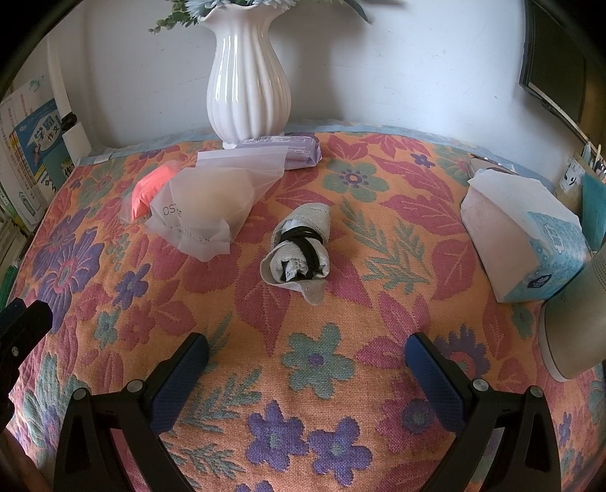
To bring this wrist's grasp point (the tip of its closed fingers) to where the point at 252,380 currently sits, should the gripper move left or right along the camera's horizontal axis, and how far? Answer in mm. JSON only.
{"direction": "left", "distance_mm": 26}

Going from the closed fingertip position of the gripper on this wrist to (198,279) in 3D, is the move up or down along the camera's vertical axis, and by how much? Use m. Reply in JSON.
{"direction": "up", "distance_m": 0.027}

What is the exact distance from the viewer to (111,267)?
0.14 meters

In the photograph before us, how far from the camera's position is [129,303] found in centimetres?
11.9

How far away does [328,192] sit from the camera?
181 mm

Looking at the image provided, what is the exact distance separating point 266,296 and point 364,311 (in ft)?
0.17

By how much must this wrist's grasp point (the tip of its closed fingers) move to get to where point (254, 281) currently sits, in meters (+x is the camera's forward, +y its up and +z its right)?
(0.001, 0.027, -0.030)

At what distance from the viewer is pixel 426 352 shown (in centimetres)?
8.3

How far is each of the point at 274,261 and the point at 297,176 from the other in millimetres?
114

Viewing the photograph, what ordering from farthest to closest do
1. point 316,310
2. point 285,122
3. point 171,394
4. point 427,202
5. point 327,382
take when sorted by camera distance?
point 285,122
point 427,202
point 316,310
point 327,382
point 171,394

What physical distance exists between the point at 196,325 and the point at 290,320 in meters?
0.05

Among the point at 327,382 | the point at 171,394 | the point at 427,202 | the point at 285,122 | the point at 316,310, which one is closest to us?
the point at 171,394

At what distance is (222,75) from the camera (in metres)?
0.16

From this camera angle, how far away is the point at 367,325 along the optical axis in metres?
0.11

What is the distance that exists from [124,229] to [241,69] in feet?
0.61

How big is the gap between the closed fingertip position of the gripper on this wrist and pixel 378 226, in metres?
0.09

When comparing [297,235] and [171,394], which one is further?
[297,235]

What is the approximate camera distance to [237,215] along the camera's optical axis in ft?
0.46

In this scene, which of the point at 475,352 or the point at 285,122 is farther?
the point at 285,122

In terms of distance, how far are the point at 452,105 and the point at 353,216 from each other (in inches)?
13.16

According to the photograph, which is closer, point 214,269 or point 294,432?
point 294,432

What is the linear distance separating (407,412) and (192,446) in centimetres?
10.4

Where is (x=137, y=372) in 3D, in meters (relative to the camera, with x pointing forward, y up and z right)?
(0.094, -0.060, -0.093)

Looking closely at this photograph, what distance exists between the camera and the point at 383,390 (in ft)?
0.31

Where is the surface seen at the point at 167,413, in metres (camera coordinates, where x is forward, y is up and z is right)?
(0.061, -0.055, -0.050)

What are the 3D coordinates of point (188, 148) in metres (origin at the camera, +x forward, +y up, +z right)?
(0.247, 0.152, -0.152)

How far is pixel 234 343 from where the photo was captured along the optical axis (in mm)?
109
